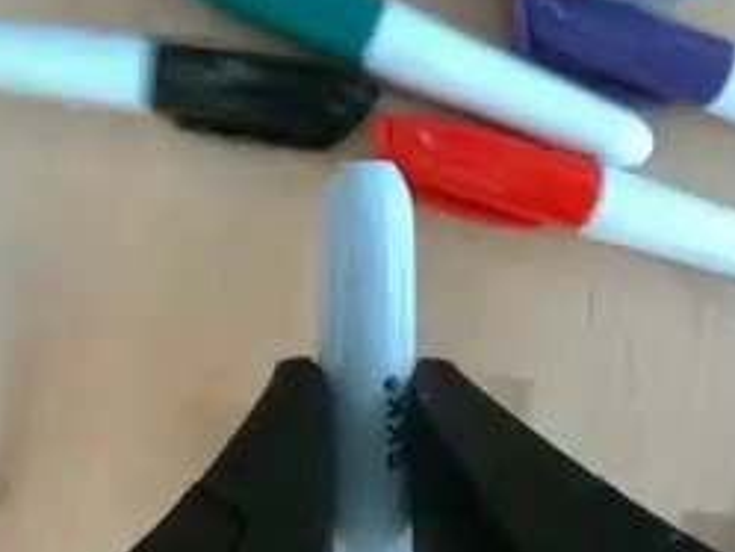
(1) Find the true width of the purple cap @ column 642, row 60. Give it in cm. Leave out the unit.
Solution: 1.5
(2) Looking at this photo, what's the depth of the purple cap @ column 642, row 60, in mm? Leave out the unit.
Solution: 159
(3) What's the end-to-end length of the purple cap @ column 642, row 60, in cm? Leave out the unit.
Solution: 3.6
